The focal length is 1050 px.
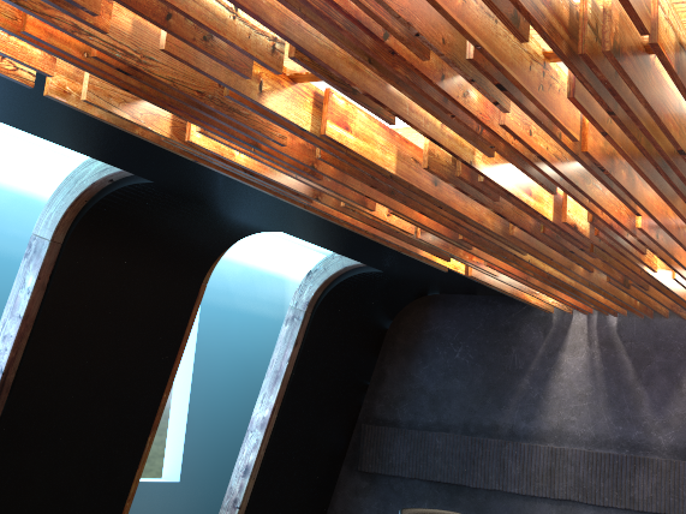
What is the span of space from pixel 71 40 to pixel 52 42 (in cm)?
10

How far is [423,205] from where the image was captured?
18.7 ft

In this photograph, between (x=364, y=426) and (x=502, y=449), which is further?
(x=364, y=426)

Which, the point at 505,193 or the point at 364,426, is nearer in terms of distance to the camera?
the point at 505,193

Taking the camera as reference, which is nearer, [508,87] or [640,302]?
[508,87]

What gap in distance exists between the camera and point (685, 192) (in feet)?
16.2

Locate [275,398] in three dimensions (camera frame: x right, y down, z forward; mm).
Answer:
(-595, 1222, 9331)

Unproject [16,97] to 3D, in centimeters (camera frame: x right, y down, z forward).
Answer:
(-149, -72, 467)

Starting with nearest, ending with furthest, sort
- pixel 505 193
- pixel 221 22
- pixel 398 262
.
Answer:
pixel 221 22, pixel 505 193, pixel 398 262

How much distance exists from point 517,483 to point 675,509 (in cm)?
135

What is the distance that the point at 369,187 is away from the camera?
5.53 metres

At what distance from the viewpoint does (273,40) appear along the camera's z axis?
3.57 m

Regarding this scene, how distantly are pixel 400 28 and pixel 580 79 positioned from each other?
66cm

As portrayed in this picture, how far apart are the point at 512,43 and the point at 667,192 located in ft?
5.94

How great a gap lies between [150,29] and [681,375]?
7.00m

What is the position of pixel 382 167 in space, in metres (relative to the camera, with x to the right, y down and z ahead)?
(0.18, -0.41, 4.86)

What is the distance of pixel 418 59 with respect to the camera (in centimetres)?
347

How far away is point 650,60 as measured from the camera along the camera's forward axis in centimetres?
366

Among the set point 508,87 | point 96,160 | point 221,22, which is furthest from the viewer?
point 96,160

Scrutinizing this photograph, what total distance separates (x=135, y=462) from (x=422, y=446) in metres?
3.45

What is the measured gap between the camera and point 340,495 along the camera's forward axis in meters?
10.7

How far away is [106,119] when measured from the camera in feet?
14.7

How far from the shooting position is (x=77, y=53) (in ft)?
11.8
